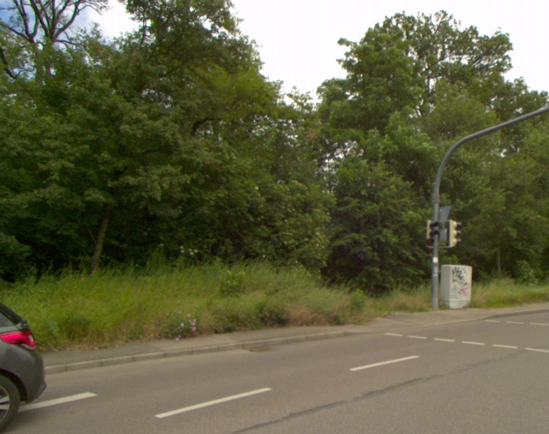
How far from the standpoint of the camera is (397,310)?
50.8 ft

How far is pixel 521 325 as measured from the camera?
11.9m

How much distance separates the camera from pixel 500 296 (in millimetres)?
16203

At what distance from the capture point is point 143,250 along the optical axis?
1698cm

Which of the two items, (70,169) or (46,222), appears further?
(46,222)

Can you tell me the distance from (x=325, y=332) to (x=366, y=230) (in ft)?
26.4

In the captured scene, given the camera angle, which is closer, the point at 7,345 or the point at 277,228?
the point at 7,345

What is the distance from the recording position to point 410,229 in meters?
20.2

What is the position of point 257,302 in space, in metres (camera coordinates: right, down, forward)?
(-0.31, 2.09, 11.33)

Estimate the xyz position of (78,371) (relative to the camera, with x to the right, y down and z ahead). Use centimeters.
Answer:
(-300, 248, 785)

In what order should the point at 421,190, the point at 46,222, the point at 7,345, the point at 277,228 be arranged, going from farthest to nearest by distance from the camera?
1. the point at 421,190
2. the point at 277,228
3. the point at 46,222
4. the point at 7,345

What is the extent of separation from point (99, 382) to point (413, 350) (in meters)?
5.50

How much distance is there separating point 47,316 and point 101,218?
13.7ft

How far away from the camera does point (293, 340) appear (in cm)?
989

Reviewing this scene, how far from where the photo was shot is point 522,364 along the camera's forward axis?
705cm

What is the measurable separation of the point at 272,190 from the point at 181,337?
269 inches

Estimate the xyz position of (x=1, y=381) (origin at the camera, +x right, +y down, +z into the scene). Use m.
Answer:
(-2.47, 1.56, 4.74)

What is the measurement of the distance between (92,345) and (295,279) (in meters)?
5.38

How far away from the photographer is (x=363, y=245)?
18.9 m

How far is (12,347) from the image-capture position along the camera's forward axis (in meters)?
4.92

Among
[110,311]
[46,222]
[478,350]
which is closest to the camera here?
[478,350]

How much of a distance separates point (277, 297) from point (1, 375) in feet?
25.1

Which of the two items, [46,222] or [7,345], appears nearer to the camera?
[7,345]
